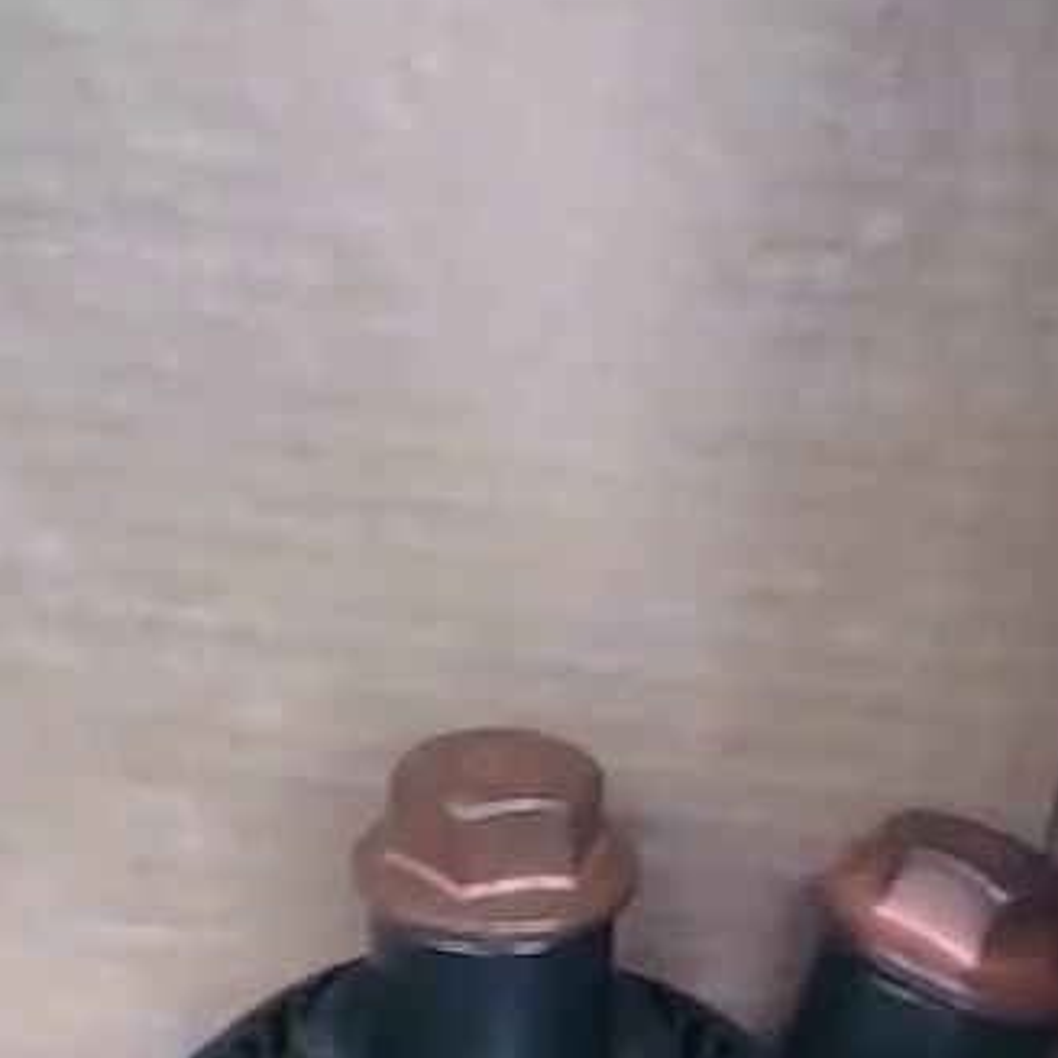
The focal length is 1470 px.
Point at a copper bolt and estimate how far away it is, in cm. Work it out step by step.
Position in the image: (943, 897)
Edges: (924, 985), (1006, 835)
Size in pixels = sqrt((1006 - 924)^2 + (985 - 835)^2) = 171 px
Real size ≈ 1.4 cm
Depth = focal length * real size / size in pixels = 1470 * 1.4 / 171 = 12.0 cm
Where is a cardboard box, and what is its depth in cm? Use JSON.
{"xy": [166, 396], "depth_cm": 11.6}
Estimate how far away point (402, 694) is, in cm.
12.1
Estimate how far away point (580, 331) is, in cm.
11.3
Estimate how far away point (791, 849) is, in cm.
12.3
